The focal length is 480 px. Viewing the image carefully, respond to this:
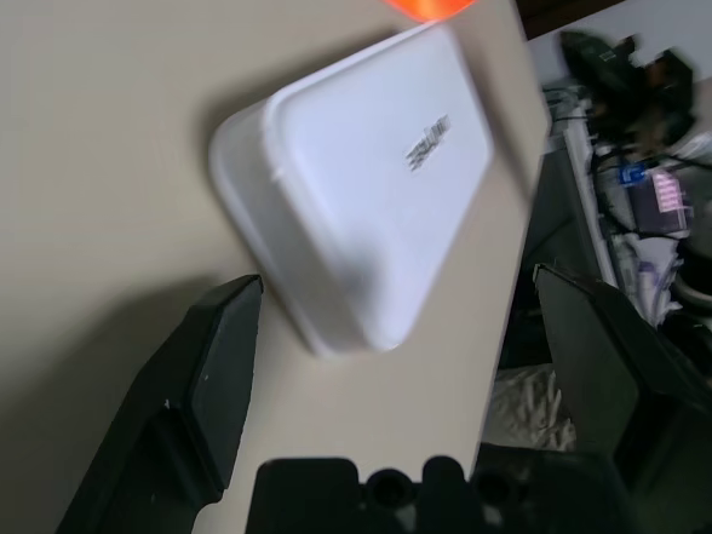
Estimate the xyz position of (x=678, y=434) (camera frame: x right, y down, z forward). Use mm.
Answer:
(50, 26, 73)

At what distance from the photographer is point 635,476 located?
8.0 centimetres

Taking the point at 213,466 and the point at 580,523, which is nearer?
the point at 580,523

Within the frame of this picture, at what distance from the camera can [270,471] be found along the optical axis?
0.065 m

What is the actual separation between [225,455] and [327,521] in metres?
0.039

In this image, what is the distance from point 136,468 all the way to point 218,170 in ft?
0.265

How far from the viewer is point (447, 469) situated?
2.55 inches

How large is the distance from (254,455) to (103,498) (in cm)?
6.4

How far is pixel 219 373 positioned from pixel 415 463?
130mm

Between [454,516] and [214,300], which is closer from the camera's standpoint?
[454,516]

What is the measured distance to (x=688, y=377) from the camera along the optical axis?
0.249ft

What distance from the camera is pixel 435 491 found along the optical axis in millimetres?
62

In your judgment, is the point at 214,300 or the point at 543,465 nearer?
the point at 543,465

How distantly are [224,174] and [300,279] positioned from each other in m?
0.036

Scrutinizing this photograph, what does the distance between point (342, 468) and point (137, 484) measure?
32 millimetres

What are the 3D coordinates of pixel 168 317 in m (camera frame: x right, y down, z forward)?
(-0.044, 0.012, 0.114)

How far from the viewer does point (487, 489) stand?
0.065m

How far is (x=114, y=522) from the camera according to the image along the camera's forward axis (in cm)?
6.5

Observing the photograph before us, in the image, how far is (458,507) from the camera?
60mm

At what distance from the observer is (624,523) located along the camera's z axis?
0.186ft

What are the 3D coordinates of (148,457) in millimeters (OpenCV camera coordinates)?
(-32, 30, 75)
